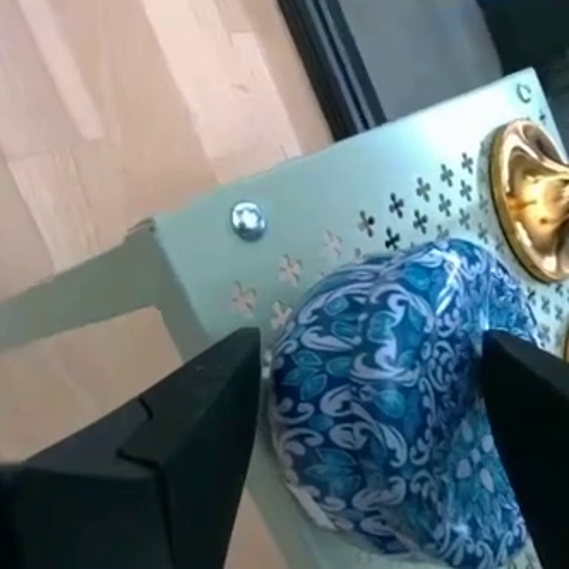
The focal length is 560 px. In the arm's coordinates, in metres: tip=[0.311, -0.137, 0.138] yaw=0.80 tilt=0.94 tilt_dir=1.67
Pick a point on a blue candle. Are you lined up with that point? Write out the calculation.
Blue candle: pixel (395, 384)
Spot straight below the gripper: (378, 353)
Offset right in the picture ≈ -0.011 m (as if seen from straight overhead; perspective puts the point's pixel right of the landing spot)
Offset up in the picture ≈ -0.008 m
Picture right, in the arm's axes = (cos(yaw), sin(yaw)) = (cos(0.80), sin(0.80)) = (0.697, 0.717)
Picture up, in the arm's axes = (-sin(yaw), cos(yaw)) = (-0.717, 0.697)
Move = offset right × picture right + offset up × picture up = -0.011 × (0.697, 0.717) + (-0.008) × (-0.717, 0.697) = (-0.002, -0.013) m
Goal = tip + move = (0.311, -0.137) + (-0.002, -0.013) = (0.309, -0.150) m
Distance to move = √((-0.002)² + (-0.013)²) = 0.013 m
Lined up (within 0.02 m)? 0.013 < 0.02, so yes
